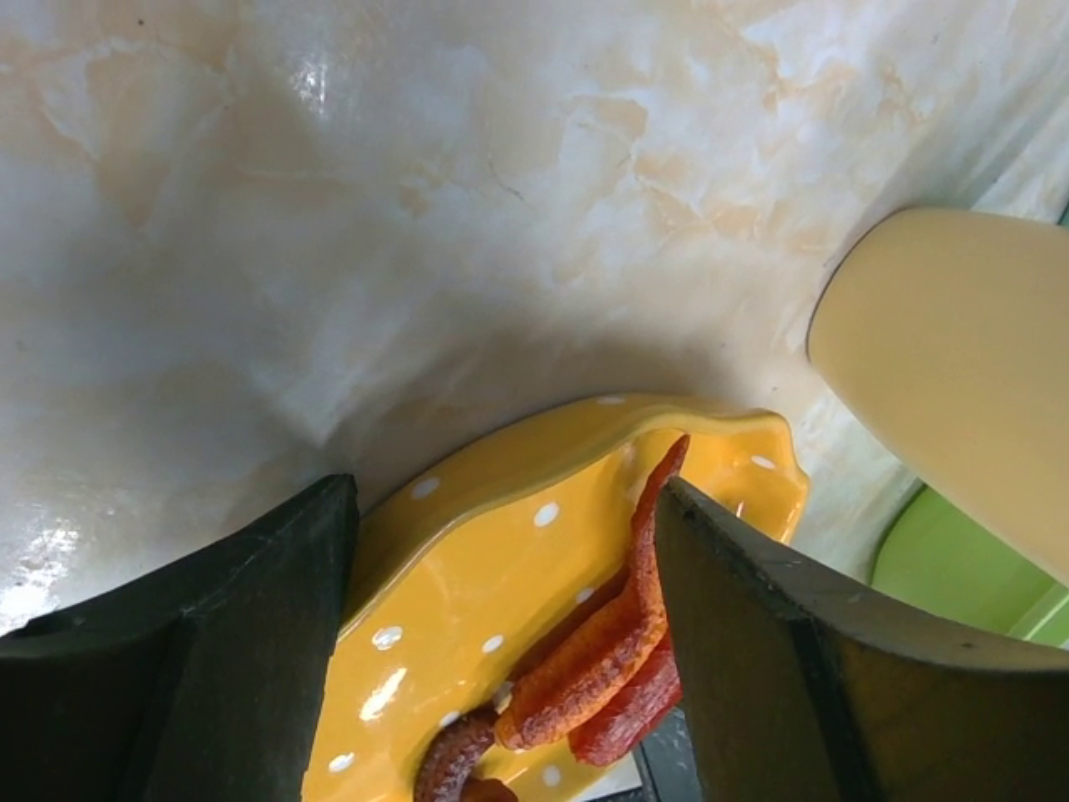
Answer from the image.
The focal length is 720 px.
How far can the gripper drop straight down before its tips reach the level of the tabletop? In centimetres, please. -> 1.9
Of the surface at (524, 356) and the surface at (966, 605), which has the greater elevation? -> surface at (966, 605)
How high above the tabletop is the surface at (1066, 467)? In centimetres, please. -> 7.7
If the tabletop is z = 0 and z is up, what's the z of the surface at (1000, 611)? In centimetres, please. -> 6.7
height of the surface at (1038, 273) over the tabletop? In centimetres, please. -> 4.5
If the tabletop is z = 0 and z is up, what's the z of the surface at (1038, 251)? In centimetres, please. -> 4.0
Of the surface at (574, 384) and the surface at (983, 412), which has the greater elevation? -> surface at (983, 412)
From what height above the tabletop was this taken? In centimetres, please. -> 10.5
